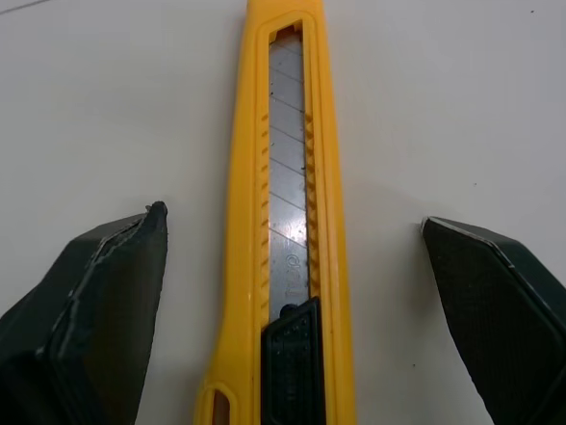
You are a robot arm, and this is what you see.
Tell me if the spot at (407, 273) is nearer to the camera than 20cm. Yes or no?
yes
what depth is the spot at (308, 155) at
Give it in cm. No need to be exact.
10cm
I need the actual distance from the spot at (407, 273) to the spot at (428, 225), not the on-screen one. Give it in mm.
14mm
